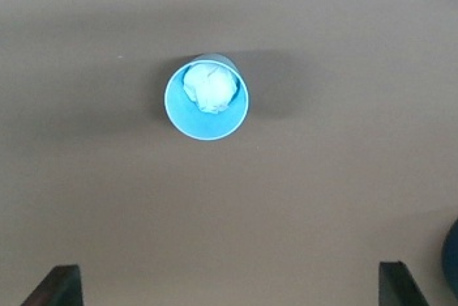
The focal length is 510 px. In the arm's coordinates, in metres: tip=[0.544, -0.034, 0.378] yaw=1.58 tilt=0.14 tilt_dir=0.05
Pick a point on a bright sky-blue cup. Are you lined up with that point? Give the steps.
Bright sky-blue cup: at (202, 126)
Spot straight below the gripper: (249, 48)
Offset right in the image ~ -0.048 m
Offset up in the image ~ -0.069 m
Image right, in the arm's axes = (cos(yaw), sin(yaw)) = (cos(1.58), sin(1.58)) = (-0.009, 1.000)
Image up, in the arm's axes = (-sin(yaw), cos(yaw)) = (-1.000, -0.009)
Move = offset right * image right + offset up * image up = -0.048 * (-0.009, 1.000) + (-0.069) * (-1.000, -0.009) = (0.069, -0.047) m
New position = tip + move = (0.544, -0.034) + (0.069, -0.047) = (0.613, -0.081) m
Length of the move = sqrt(0.069**2 + (-0.047)**2) = 0.083 m
Lined up (within 0.02 m)? 0.083 >= 0.02, so no
